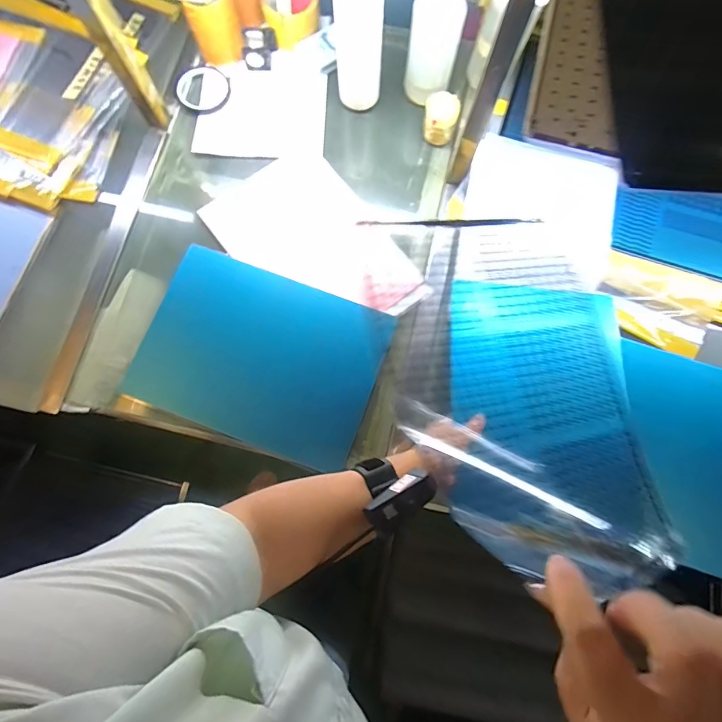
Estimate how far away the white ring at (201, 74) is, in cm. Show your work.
Edges: (175, 89), (230, 89)
Physical size ≈ 9.6 cm
Size in the image = 230 − 175 = 55 px
Focal length ≈ 390 px
Distance from the camera = focal length × physical size / size in the image = 390 × 9.6 / 55 = 68.1 cm
